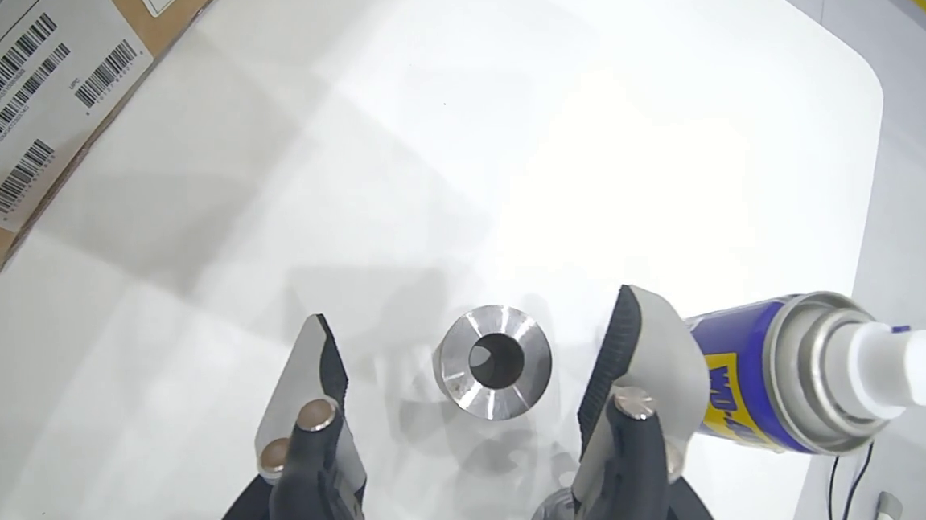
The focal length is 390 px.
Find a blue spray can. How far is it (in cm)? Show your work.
Location: (785, 382)
Endpoints: (813, 293), (833, 455)
Span in pixels = sqrt((833 - 813)^2 + (455 - 293)^2) = 163 px
Real span: about 4.3 cm
Distance from the camera = focal length * real span / span in pixels = 390 * 4.3 / 163 = 10.3 cm
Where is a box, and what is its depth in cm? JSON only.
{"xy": [104, 27], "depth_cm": 14.0}
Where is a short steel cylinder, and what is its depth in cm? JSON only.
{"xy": [491, 362], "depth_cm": 13.5}
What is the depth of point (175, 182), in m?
0.17
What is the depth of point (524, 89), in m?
0.20
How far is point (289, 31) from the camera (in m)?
0.19
